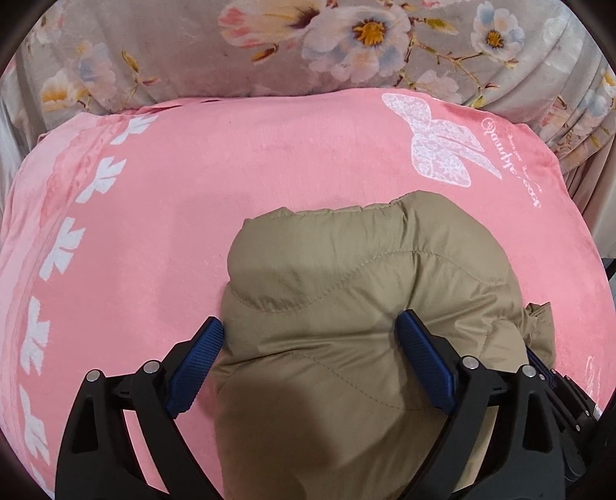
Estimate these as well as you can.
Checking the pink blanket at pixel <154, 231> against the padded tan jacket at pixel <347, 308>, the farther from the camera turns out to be the pink blanket.
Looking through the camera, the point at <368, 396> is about 8.9 centimetres away.
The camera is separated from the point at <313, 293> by 10.7 centimetres.
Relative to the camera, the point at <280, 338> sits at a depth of 10.3 centimetres.
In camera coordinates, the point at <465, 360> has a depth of 6.5 centimetres.
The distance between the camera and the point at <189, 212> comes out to 25.1 centimetres.
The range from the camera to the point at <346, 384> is 9.3 centimetres.
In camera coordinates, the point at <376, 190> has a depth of 26.4 centimetres.
